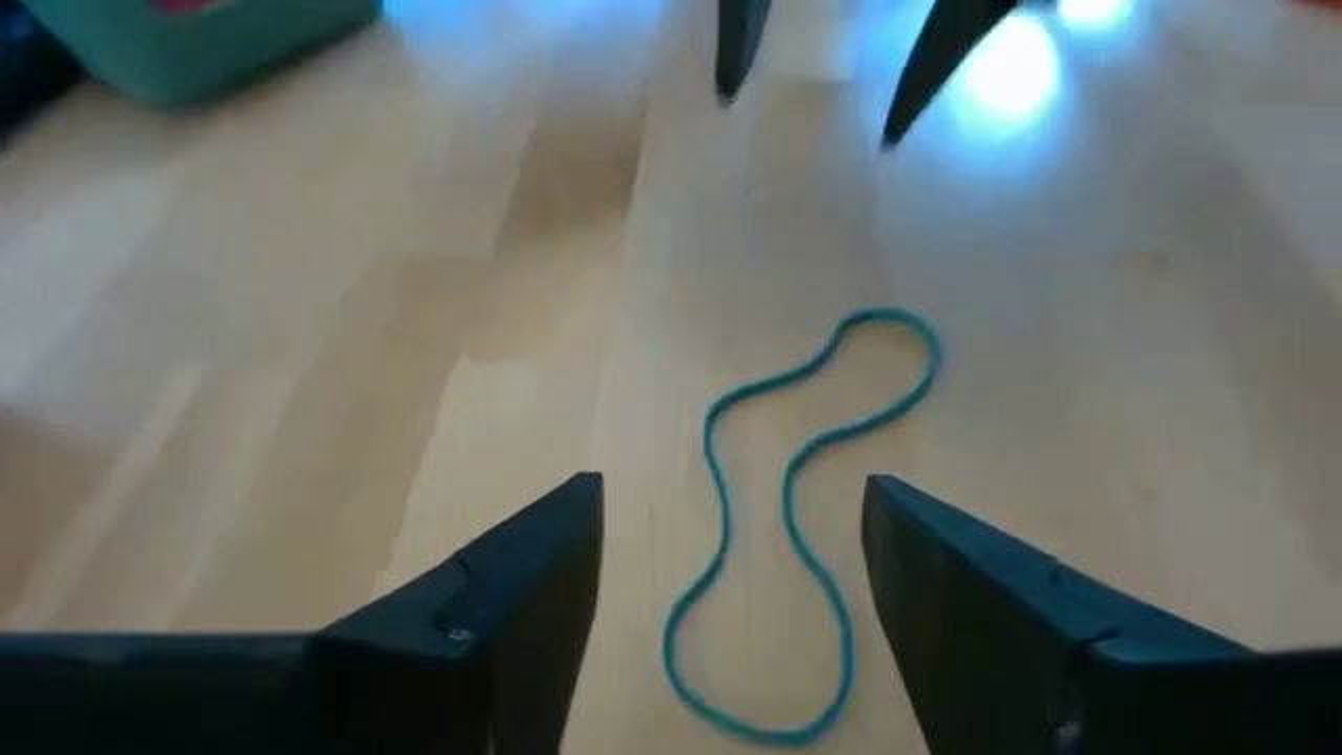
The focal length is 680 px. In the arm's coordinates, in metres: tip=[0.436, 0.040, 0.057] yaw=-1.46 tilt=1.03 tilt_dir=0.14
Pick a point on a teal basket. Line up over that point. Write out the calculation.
Teal basket: pixel (175, 55)
Where the gripper would land: (737, 636)
Gap right in the image ≈ -0.226 m
Gap up in the image ≈ 0.237 m
Image right, in the arm's axes = (cos(yaw), sin(yaw)) = (cos(-1.46), sin(-1.46)) = (0.111, -0.994)
Image up, in the arm's axes = (-sin(yaw), cos(yaw)) = (0.994, 0.111)
Move = gap right · image right + gap up · image up = -0.226 · (0.111, -0.994) + 0.237 · (0.994, 0.111) = (0.210, 0.251) m
Goal = tip + move = (0.436, 0.040) + (0.210, 0.251) = (0.646, 0.291) m
Distance to move = √(0.210² + 0.251²) = 0.327 m
Already lined up (within 0.02 m)? 0.327 ≥ 0.02, so no
